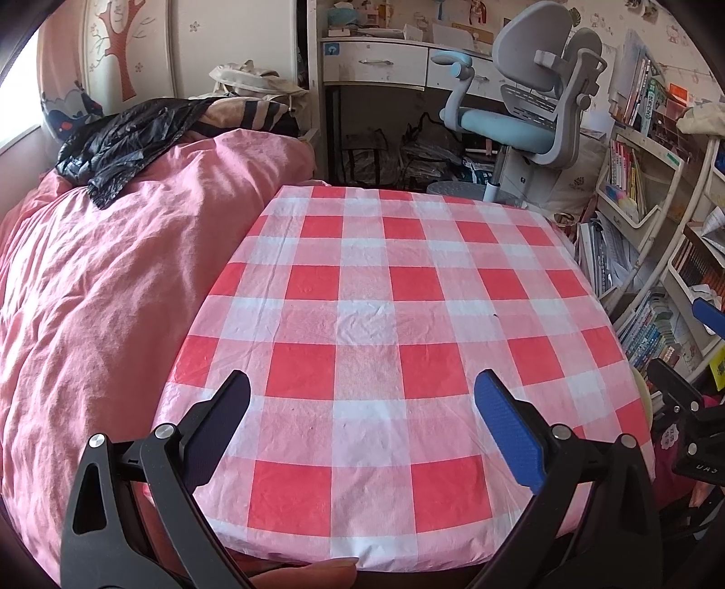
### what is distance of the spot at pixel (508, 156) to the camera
109.5 centimetres.

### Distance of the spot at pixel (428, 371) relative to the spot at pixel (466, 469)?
~9.4 centimetres

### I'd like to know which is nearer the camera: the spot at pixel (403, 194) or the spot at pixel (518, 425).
The spot at pixel (518, 425), I think.

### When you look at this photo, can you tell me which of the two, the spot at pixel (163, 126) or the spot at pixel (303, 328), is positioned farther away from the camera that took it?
That would be the spot at pixel (163, 126).

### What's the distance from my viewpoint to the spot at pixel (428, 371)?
Looks like 23.6 centimetres.

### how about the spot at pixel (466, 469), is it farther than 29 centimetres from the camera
No.

